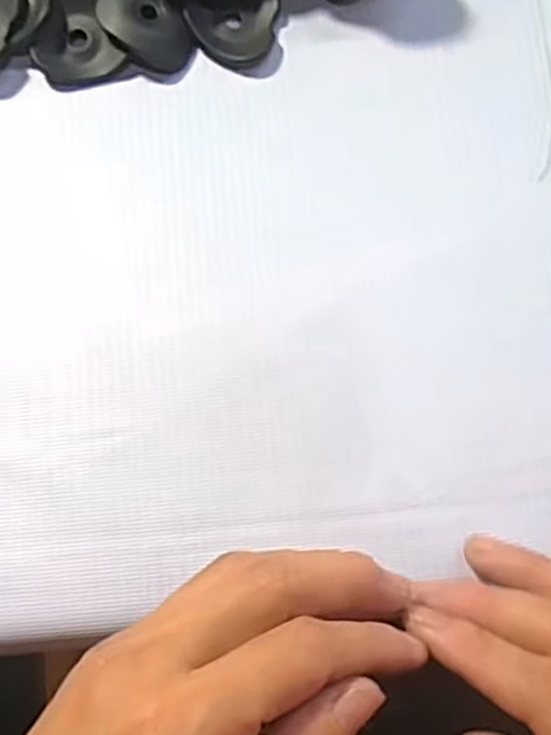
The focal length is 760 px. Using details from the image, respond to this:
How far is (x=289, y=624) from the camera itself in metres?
0.182

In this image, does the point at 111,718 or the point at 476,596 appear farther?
the point at 476,596

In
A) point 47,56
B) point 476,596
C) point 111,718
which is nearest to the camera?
point 111,718

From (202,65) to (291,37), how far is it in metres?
0.035

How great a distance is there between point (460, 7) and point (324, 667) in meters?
0.249

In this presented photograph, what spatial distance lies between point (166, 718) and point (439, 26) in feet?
0.859

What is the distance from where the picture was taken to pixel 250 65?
296 millimetres

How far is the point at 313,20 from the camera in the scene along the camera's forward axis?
0.301 meters

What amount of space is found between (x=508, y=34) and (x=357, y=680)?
0.241 meters

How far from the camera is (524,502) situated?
24.5 centimetres

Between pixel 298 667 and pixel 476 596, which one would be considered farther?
pixel 476 596

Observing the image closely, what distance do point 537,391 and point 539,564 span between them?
6.3cm

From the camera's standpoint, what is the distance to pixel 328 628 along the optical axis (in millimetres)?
181

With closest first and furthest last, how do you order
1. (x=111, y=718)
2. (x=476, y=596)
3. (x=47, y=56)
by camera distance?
(x=111, y=718), (x=476, y=596), (x=47, y=56)

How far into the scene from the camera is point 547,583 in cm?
21.6

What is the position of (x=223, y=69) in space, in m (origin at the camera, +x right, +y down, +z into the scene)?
(-0.019, -0.109, 0.296)

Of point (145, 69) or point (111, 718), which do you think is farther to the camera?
point (145, 69)

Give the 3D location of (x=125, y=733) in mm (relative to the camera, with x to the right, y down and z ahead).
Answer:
(-33, 80, 156)

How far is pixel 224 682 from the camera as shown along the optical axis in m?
0.165

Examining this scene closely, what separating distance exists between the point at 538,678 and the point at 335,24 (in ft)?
0.788

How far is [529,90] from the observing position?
289 mm

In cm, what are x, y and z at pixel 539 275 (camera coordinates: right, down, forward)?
(9.2, -3.1, 26.8)

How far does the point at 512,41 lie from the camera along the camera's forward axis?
11.69 inches
